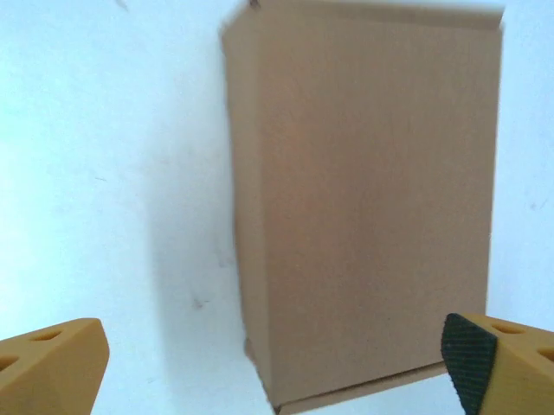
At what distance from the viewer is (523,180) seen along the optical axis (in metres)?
0.20

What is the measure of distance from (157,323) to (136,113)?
89mm

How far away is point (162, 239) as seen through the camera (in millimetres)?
143

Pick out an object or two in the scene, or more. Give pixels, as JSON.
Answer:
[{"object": "paper box", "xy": [372, 199]}]

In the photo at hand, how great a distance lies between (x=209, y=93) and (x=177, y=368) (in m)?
0.12

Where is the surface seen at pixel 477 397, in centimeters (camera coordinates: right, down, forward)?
(4.8, 4.6, 8.1)

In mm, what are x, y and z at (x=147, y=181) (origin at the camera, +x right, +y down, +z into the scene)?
(-54, -11, 138)

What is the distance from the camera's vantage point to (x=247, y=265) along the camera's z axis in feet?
0.46

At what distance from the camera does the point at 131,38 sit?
0.13 metres

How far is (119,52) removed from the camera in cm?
12.8

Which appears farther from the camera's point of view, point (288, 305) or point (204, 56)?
point (204, 56)

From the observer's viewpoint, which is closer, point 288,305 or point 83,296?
point 288,305

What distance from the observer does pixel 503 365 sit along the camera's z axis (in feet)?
0.24

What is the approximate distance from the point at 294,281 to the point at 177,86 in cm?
8.9

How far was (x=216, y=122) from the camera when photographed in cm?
14.2

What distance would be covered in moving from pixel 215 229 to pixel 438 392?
0.17 m

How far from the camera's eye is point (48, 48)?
0.12 meters
